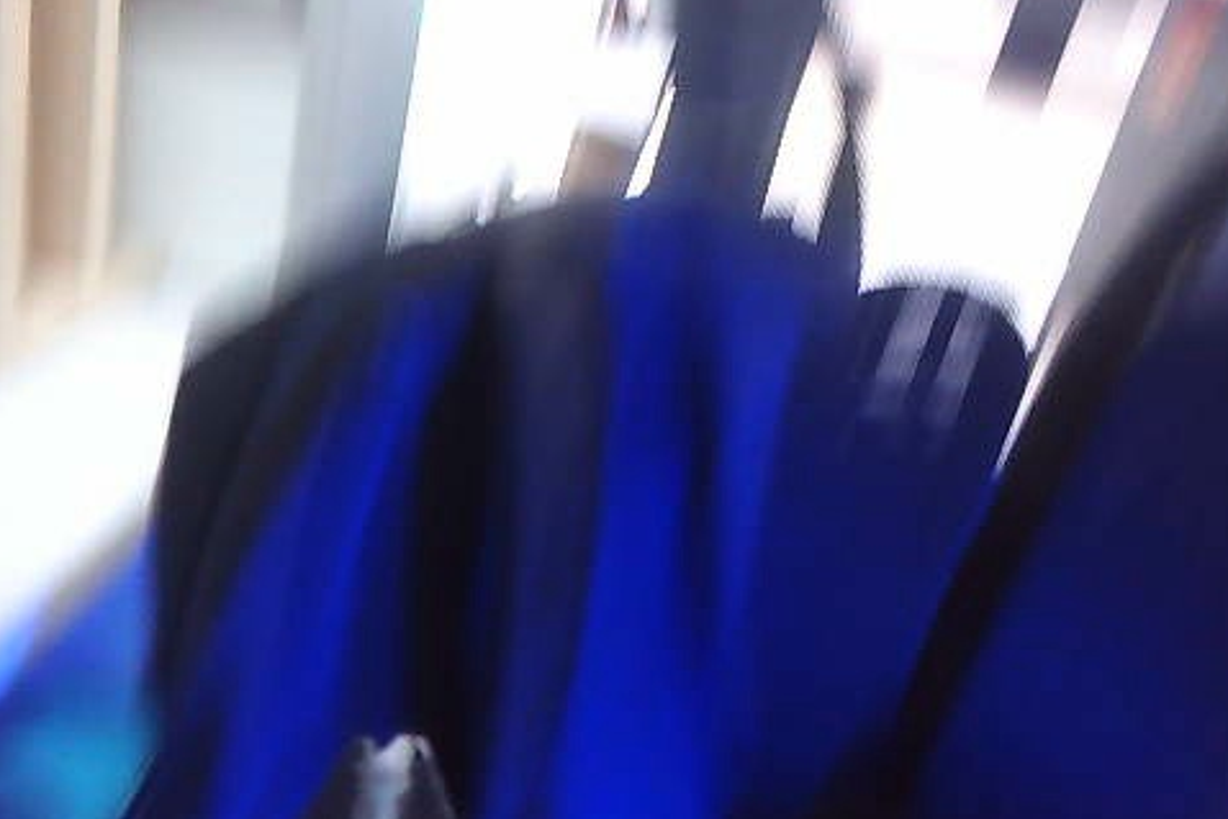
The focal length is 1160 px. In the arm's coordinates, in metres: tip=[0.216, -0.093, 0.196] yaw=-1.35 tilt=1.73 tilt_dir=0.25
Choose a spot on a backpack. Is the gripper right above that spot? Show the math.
Backpack: pixel (640, 535)
Where the gripper would land: below the picture
Offset right in the picture ≈ 0.085 m
Offset up in the picture ≈ 0.305 m
Picture right, in the arm's axes = (cos(yaw), sin(yaw)) = (cos(-1.35), sin(-1.35)) = (0.219, -0.976)
Picture up, in the arm's axes = (-sin(yaw), cos(yaw)) = (0.976, 0.219)
Move = offset right · picture right + offset up · picture up = 0.085 · (0.219, -0.976) + 0.305 · (0.976, 0.219) = (0.316, -0.016) m
Goal = tip + move = (0.216, -0.093) + (0.316, -0.016) = (0.532, -0.109) m
Distance to move = √(0.316² + (-0.016)²) = 0.316 m
Lined up (within 0.02 m)? 0.316 ≥ 0.02, so no
